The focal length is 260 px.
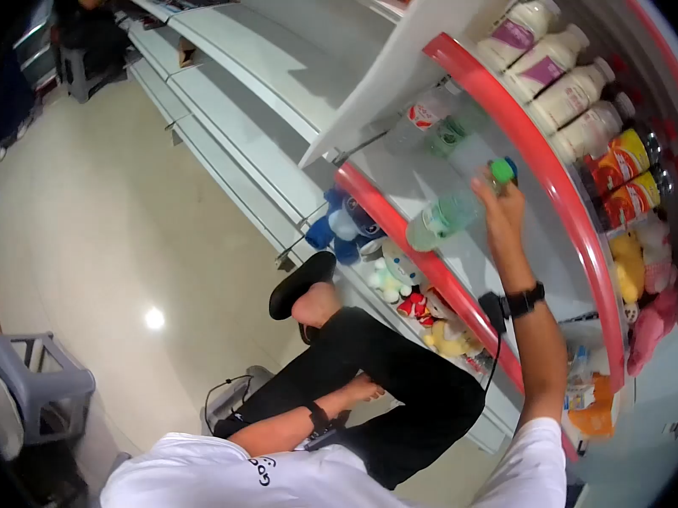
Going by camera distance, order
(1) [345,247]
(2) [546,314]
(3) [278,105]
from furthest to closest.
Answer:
(1) [345,247] > (3) [278,105] > (2) [546,314]

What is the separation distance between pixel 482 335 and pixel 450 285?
166 mm

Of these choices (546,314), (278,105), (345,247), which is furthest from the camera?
(345,247)

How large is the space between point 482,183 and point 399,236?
241 millimetres

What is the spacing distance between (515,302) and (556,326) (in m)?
0.080

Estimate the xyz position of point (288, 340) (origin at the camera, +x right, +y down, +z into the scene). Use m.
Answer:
(-0.208, 0.358, 1.029)

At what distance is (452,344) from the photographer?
69.5cm

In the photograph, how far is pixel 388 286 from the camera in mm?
738

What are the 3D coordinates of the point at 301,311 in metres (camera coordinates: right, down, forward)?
(-0.081, 0.125, 0.556)

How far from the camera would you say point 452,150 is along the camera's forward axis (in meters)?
0.612

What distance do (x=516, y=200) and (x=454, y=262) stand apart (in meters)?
0.227

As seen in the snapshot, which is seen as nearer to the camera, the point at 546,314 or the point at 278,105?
the point at 546,314

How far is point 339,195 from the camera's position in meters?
0.684

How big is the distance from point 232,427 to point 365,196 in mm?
539

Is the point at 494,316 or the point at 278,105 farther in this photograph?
the point at 278,105

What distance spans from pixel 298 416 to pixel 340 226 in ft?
1.576

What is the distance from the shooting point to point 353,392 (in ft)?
1.567

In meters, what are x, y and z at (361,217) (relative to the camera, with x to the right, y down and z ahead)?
(0.056, -0.090, 0.635)

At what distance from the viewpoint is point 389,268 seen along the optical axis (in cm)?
69.9

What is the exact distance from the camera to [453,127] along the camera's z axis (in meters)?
0.530

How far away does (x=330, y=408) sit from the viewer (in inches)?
17.47

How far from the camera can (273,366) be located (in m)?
0.967
